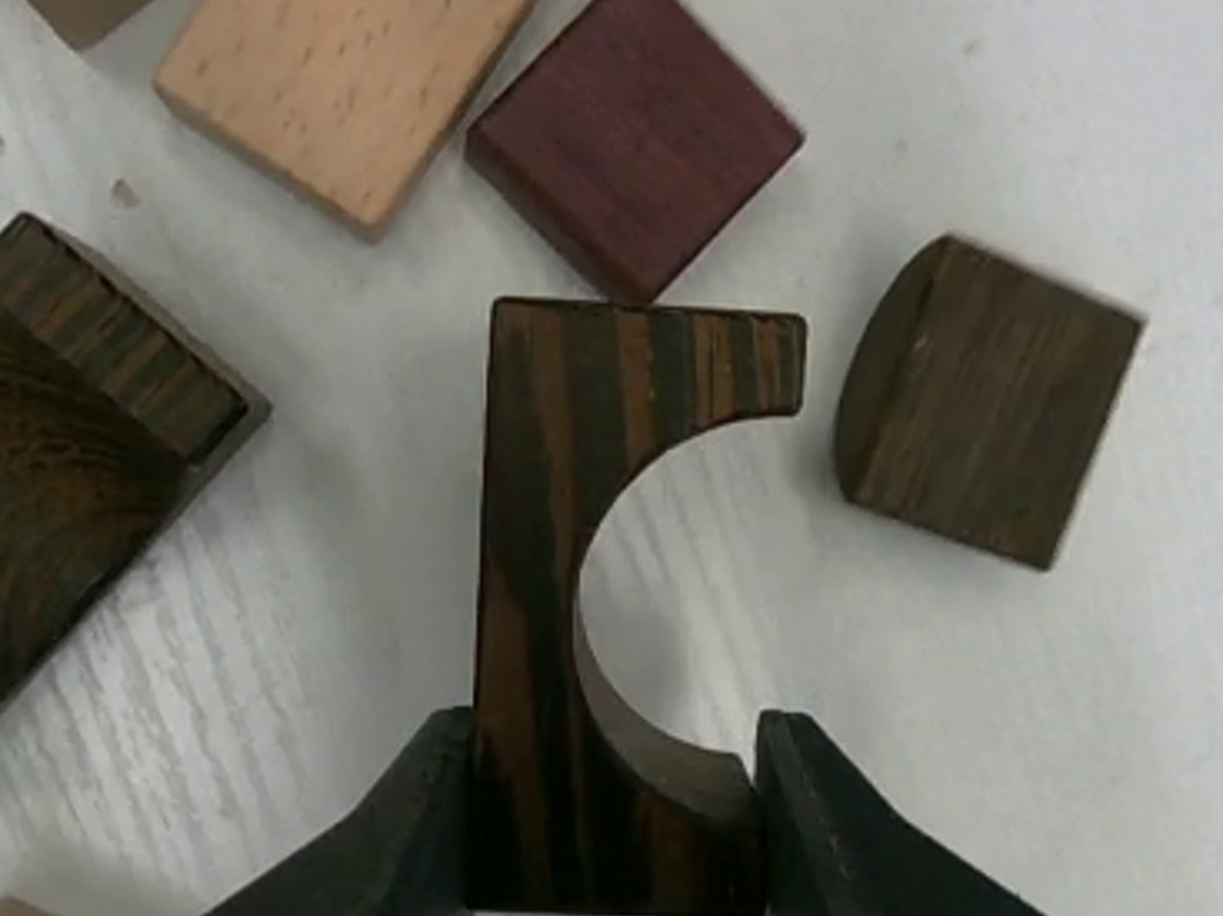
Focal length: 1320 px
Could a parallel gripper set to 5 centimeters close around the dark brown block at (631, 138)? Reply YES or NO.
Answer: YES
